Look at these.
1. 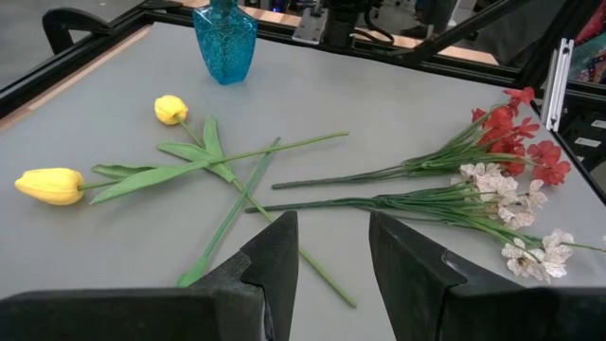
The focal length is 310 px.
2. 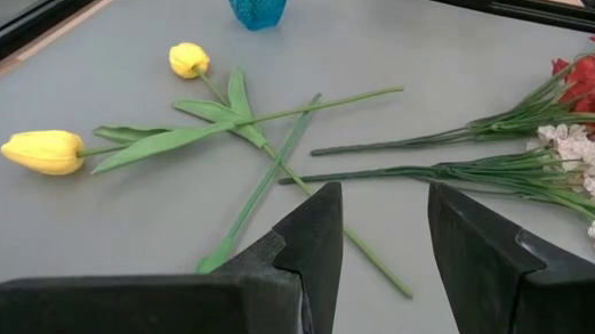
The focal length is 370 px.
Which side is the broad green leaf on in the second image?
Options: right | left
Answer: left
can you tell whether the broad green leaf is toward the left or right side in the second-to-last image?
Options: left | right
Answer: left
